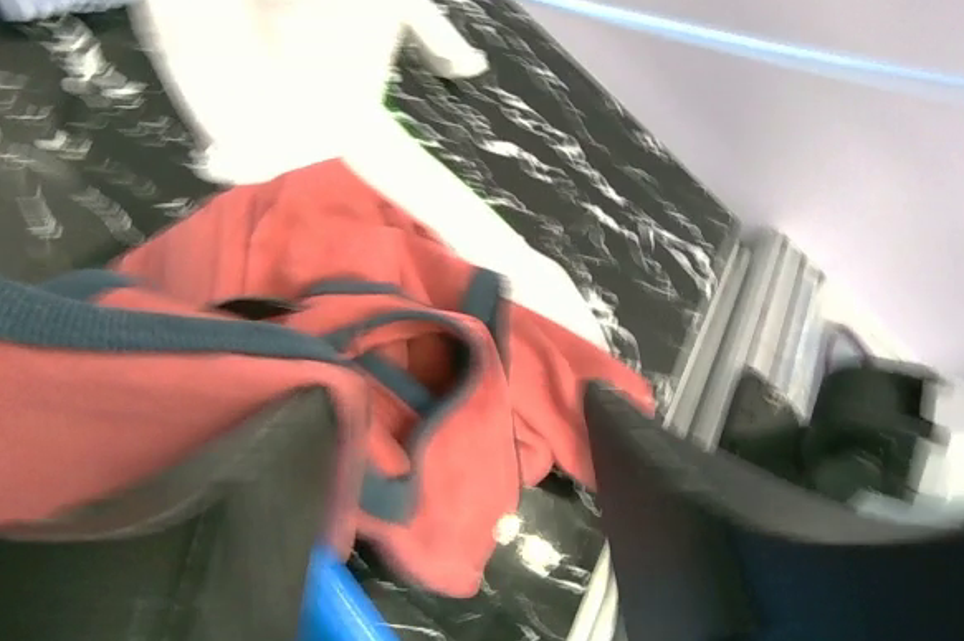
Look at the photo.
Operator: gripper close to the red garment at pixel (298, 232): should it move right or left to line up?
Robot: left
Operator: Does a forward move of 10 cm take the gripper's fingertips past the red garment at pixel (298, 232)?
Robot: nope
